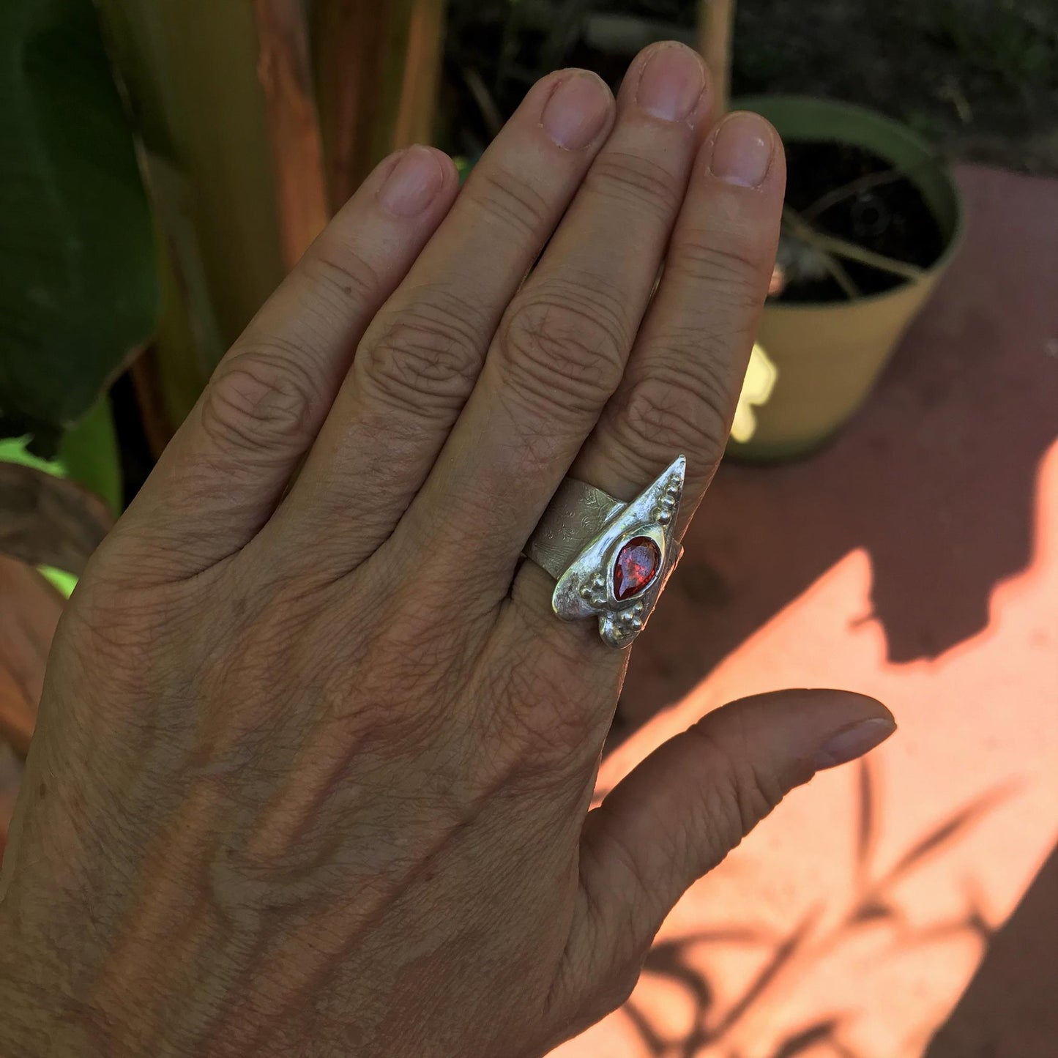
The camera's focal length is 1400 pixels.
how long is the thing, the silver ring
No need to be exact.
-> 3 cm
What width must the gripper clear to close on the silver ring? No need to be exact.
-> 2 cm
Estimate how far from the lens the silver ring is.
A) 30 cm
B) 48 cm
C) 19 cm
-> C
